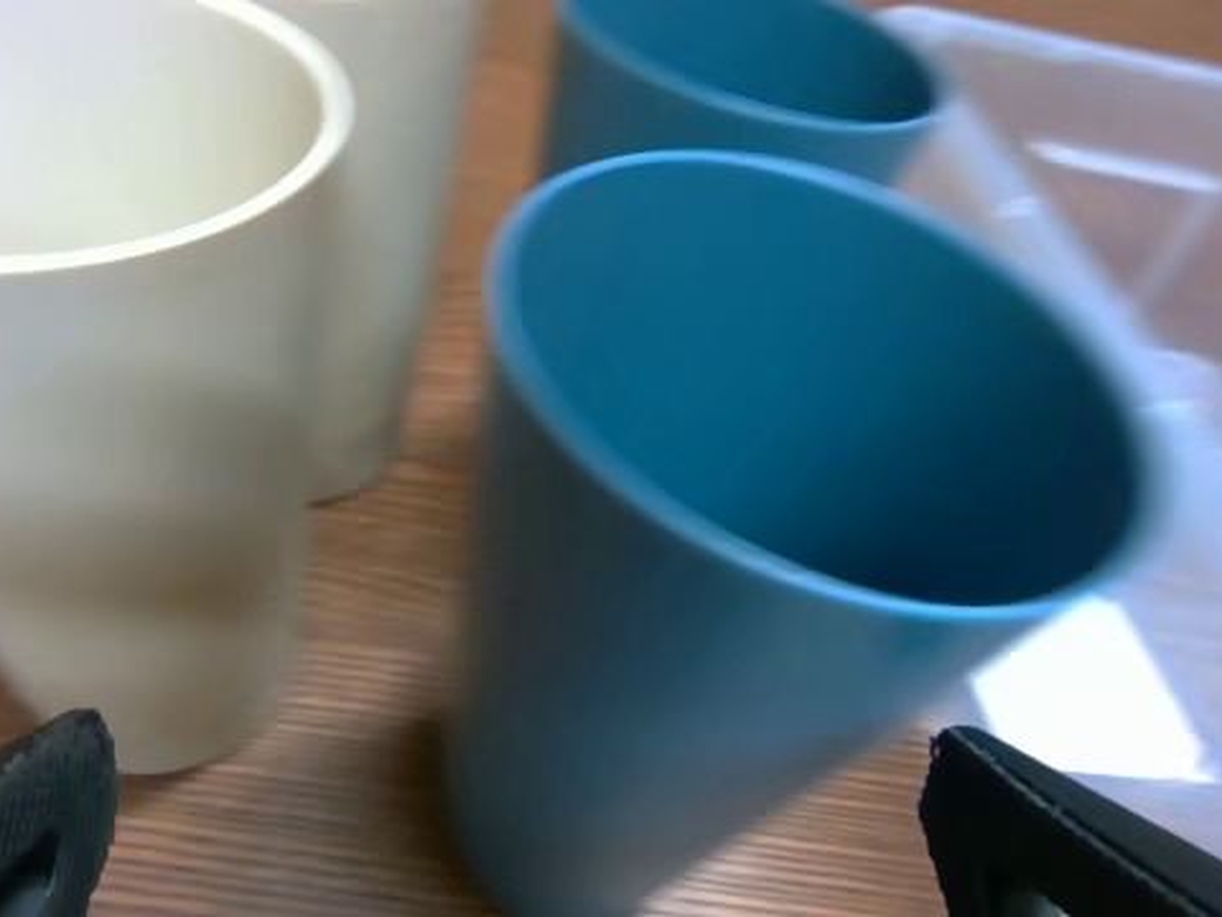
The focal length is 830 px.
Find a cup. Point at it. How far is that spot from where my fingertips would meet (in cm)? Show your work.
Where the fingertips would meet: pixel (517, 753), depth ≈ 9.5 cm
Cup: pixel (823, 457), depth ≈ 16.6 cm
Ahead = object depth - fingertip depth = 16.6 - 9.5 = 7.1 cm
Right of the fingertips ≈ 6.1 cm
Down from the fingertips ≈ -3.4 cm
Distance = sqrt(ahead^2 + right^2 + down^2) = sqrt(7.1^2 + 6.1^2 + (-3.4)^2) = 10.0 cm
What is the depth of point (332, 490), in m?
0.280
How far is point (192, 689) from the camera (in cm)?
17.9
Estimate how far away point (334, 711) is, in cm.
23.3
